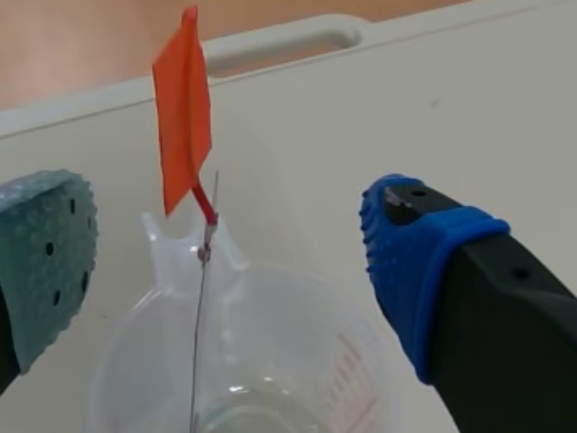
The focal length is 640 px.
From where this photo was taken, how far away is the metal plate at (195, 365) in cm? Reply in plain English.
I'd estimate 24.9 centimeters.
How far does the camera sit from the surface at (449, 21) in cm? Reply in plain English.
Estimated at 40.2 centimeters.
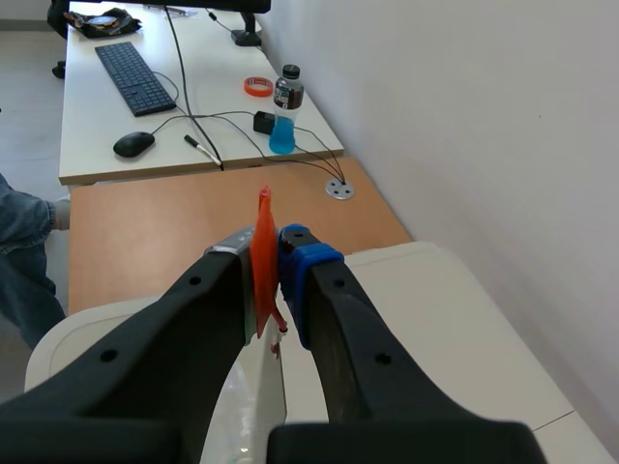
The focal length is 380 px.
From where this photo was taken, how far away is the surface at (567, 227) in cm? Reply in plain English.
I'd estimate 54.2 centimeters.
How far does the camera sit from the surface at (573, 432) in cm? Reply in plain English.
Estimated at 41.2 centimeters.
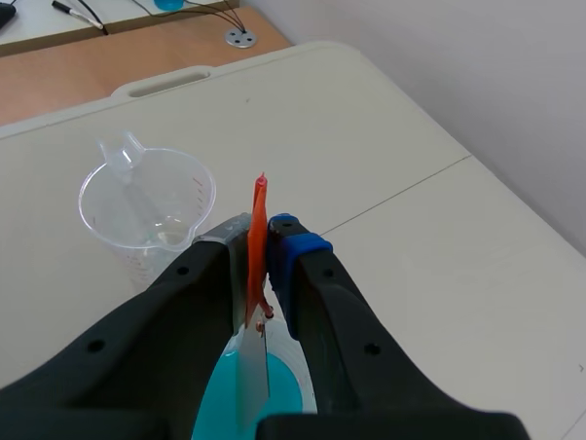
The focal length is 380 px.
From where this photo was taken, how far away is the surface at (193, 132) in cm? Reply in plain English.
I'd estimate 43.2 centimeters.
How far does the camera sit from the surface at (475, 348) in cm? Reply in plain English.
Estimated at 33.8 centimeters.
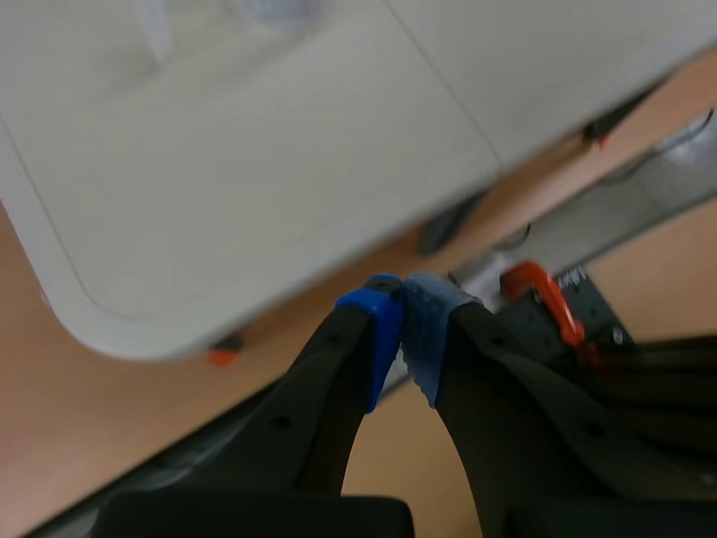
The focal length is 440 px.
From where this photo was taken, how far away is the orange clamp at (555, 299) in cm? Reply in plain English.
I'd estimate 44.7 centimeters.
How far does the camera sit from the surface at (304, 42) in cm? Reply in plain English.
Estimated at 28.8 centimeters.
